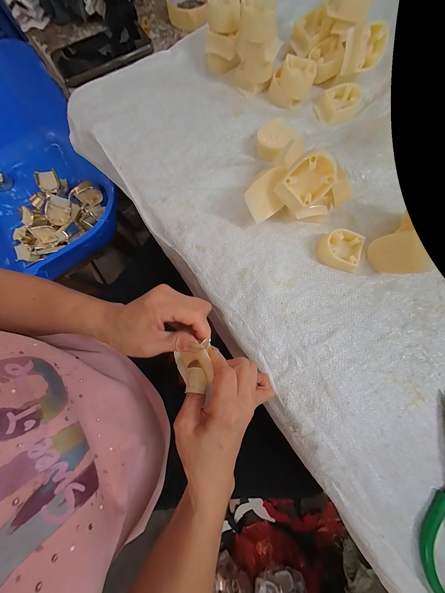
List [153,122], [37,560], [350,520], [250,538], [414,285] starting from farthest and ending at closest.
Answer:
1. [250,538]
2. [153,122]
3. [414,285]
4. [350,520]
5. [37,560]

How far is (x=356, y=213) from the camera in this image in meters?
0.293

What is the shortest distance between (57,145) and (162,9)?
46.2 cm

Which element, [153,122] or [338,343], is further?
[153,122]

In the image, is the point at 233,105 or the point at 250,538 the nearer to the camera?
the point at 233,105

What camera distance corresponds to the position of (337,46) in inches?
12.81

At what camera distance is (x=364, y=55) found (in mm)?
303

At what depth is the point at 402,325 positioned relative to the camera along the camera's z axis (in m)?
0.256

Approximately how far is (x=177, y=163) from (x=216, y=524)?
1.415 feet

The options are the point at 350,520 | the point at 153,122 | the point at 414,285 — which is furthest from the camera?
the point at 153,122

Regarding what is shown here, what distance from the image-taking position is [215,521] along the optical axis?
17.8cm

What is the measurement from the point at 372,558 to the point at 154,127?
61.3 centimetres

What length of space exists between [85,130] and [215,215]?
25.0 centimetres

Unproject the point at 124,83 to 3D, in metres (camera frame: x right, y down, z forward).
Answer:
(-0.164, -0.356, 0.342)

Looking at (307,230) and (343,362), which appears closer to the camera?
(343,362)

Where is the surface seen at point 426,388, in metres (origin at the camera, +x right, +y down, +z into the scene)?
(0.242, 0.109, 0.240)

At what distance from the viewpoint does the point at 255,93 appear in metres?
0.339

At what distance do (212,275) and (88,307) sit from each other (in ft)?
0.484

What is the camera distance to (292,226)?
289mm

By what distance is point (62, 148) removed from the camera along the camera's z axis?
630 millimetres

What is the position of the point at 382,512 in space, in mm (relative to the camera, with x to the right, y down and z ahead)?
(169, 229, 214)

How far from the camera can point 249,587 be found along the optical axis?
668 millimetres

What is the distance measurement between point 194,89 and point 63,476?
20.63 inches
